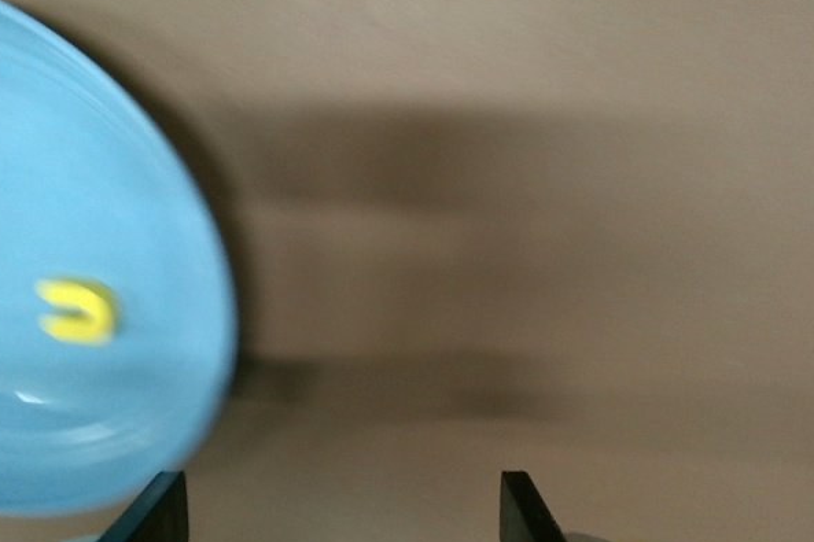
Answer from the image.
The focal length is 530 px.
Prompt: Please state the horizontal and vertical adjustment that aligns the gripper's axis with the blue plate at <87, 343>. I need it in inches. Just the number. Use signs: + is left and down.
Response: (+4.1, -1.3)

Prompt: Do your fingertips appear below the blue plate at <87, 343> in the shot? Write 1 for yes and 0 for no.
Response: 1

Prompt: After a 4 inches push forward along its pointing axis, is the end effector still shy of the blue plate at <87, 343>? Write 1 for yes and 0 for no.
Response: 0

